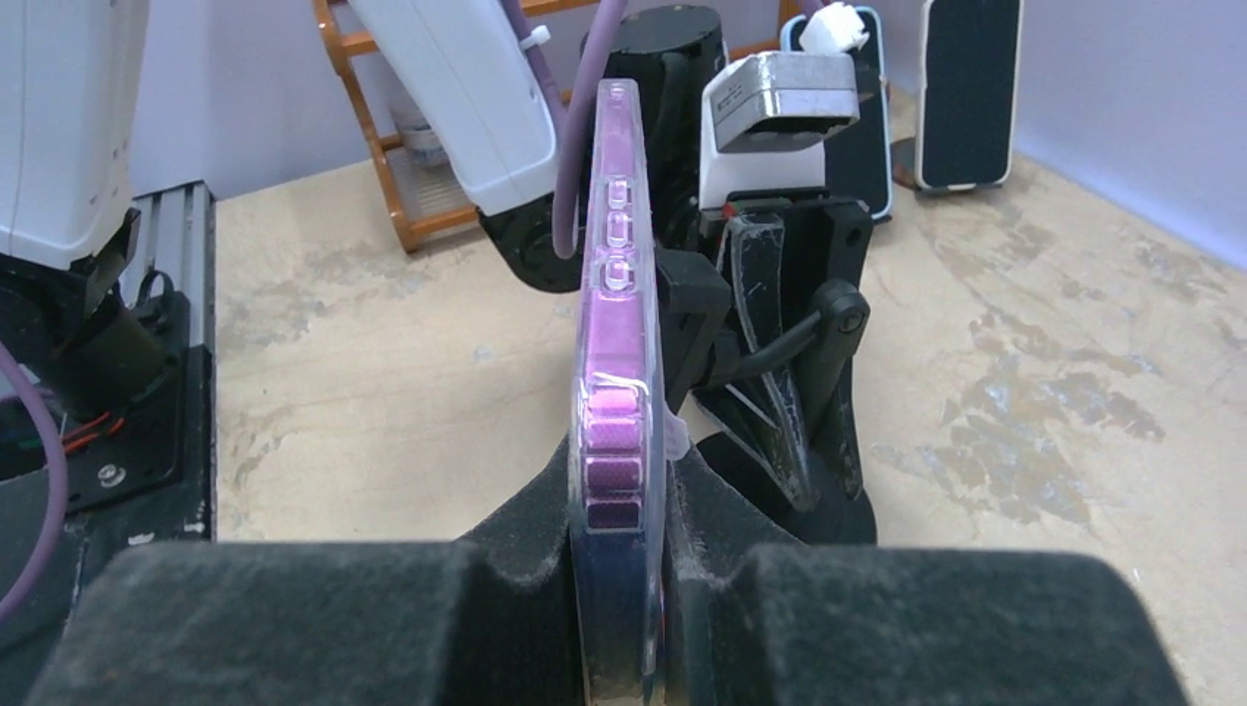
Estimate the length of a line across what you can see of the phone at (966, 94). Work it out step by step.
Real span ≈ 7.7 cm
Endpoints: (919, 92), (1014, 97)
Span in pixels = √((1014 - 919)² + (97 - 92)²) = 95 px
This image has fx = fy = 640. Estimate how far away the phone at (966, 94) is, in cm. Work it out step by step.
Distance from the camera = focal length × real span / span in pixels = 640 × 7.7 / 95 = 51.9 cm
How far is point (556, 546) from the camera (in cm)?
7.6
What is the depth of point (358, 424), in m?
0.417
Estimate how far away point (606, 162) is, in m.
0.119
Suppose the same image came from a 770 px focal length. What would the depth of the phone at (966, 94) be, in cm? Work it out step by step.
Distance from the camera = focal length × real span / span in pixels = 770 × 7.7 / 95 = 62.4 cm
